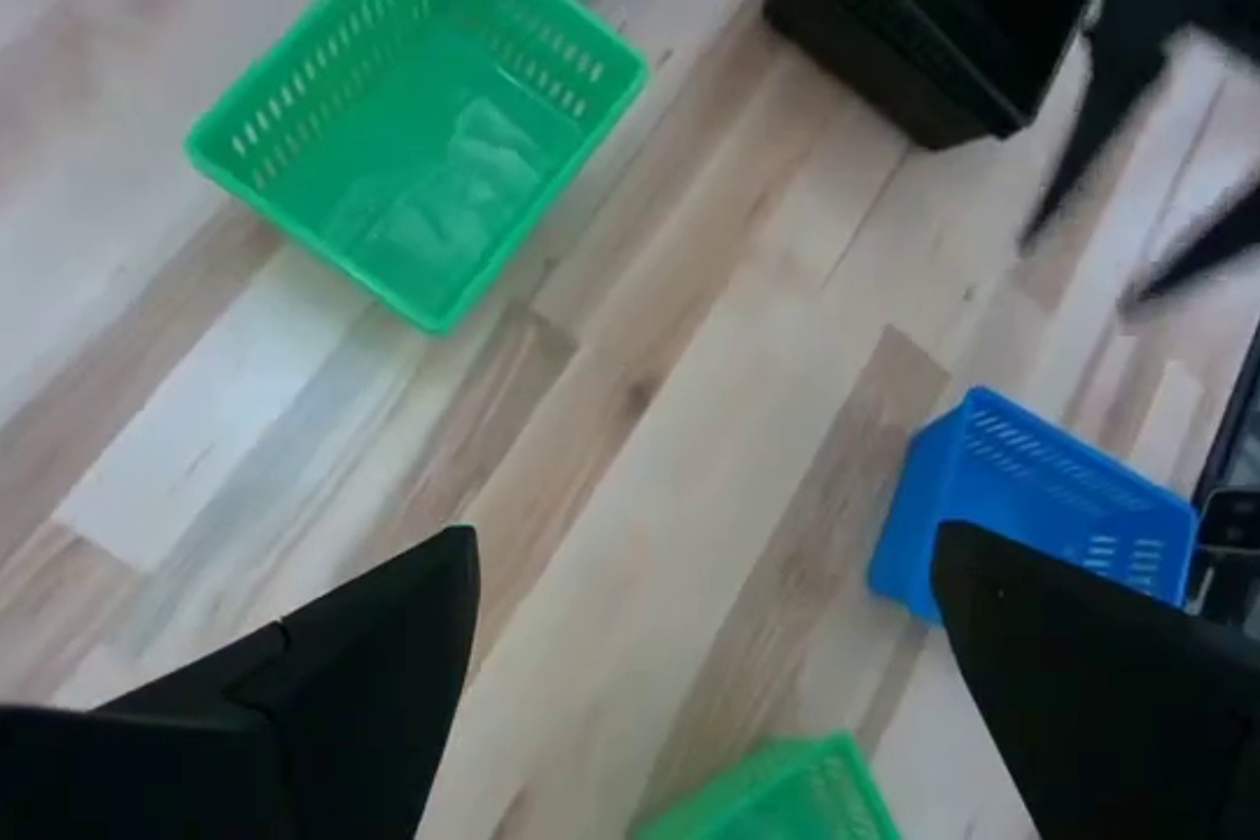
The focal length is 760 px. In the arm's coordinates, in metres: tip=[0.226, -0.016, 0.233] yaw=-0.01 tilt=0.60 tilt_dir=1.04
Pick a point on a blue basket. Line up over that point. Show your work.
Blue basket: pixel (999, 474)
Spot straight below the gripper: (486, 557)
Gap right in the picture ~ 0.284 m
Gap up in the picture ~ 0.044 m
Picture right, in the arm's axes = (cos(yaw), sin(yaw)) = (cos(-0.01), sin(-0.01)) = (1.000, -0.010)
Picture up, in the arm's axes = (-sin(yaw), cos(yaw)) = (0.010, 1.000)
Move = gap right * picture right + gap up * picture up = 0.284 * (1.000, -0.010) + 0.044 * (0.010, 1.000) = (0.284, 0.041) m
Target = tip + move = (0.226, -0.016) + (0.284, 0.041) = (0.510, 0.025) m
Length of the move = sqrt(0.284**2 + 0.041**2) = 0.287 m
Lined up to begin with (within 0.02 m)? 0.287 >= 0.02, so no
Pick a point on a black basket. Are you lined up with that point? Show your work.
Black basket: pixel (948, 61)
Spot straight below the gripper: (486, 557)
Gap right in the picture ~ 0.213 m
Gap up in the picture ~ 0.243 m
Picture right, in the arm's axes = (cos(yaw), sin(yaw)) = (cos(-0.01), sin(-0.01)) = (1.000, -0.010)
Picture up, in the arm's axes = (-sin(yaw), cos(yaw)) = (0.010, 1.000)
Move = gap right * picture right + gap up * picture up = 0.213 * (1.000, -0.010) + 0.243 * (0.010, 1.000) = (0.215, 0.241) m
Target = tip + move = (0.226, -0.016) + (0.215, 0.241) = (0.441, 0.225) m
Length of the move = sqrt(0.215**2 + 0.241**2) = 0.323 m
Lined up (within 0.02 m)? 0.323 >= 0.02, so no
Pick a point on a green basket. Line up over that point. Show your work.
Green basket: pixel (404, 131)
Spot straight below the gripper: (486, 557)
Gap right in the picture ~ -0.044 m
Gap up in the picture ~ 0.197 m
Picture right, in the arm's axes = (cos(yaw), sin(yaw)) = (cos(-0.01), sin(-0.01)) = (1.000, -0.010)
Picture up, in the arm's axes = (-sin(yaw), cos(yaw)) = (0.010, 1.000)
Move = gap right * picture right + gap up * picture up = -0.044 * (1.000, -0.010) + 0.197 * (0.010, 1.000) = (-0.042, 0.197) m
Target = tip + move = (0.226, -0.016) + (-0.042, 0.197) = (0.184, 0.181) m
Length of the move = sqrt((-0.042)**2 + 0.197**2) = 0.201 m
Lined up to begin with (within 0.02 m)? 0.201 >= 0.02, so no
